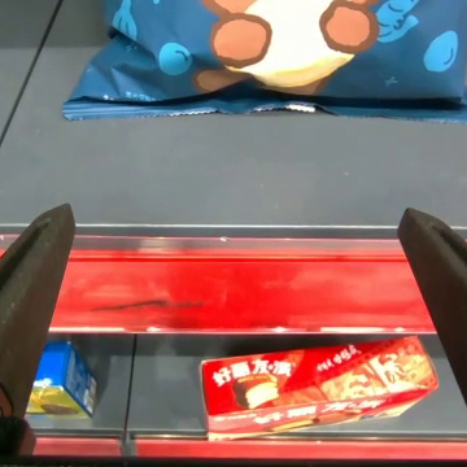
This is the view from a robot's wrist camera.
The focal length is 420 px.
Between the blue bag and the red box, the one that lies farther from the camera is the red box.
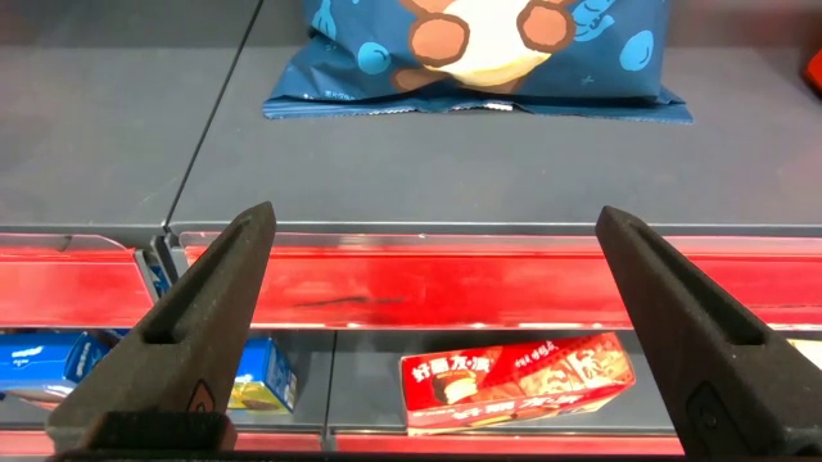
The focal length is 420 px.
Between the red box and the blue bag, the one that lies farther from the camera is the red box.
